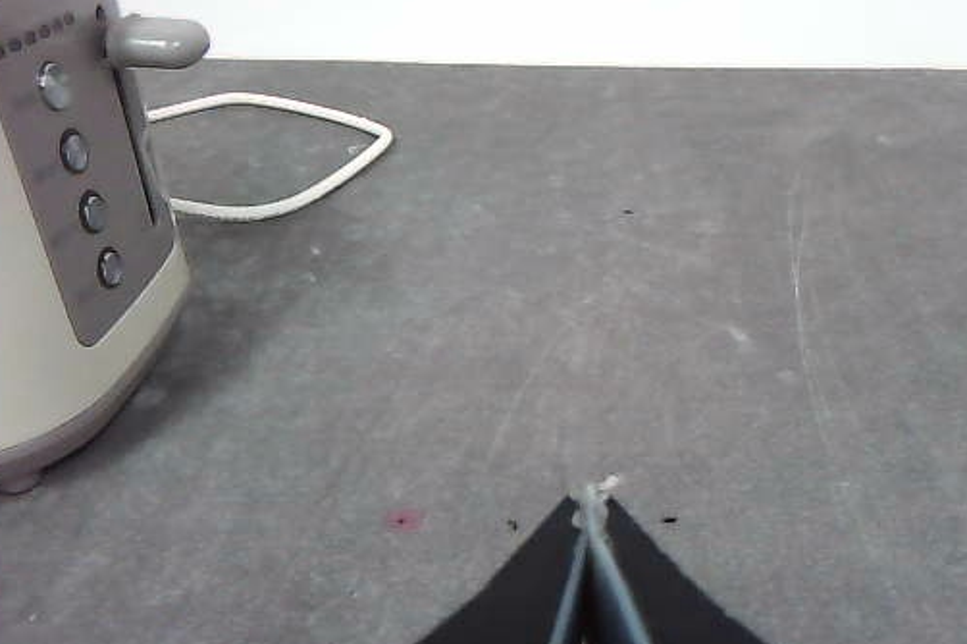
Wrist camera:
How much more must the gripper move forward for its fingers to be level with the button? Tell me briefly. Something like 158 mm.
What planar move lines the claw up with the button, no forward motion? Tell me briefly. Jog 164 mm left and 50 mm up.
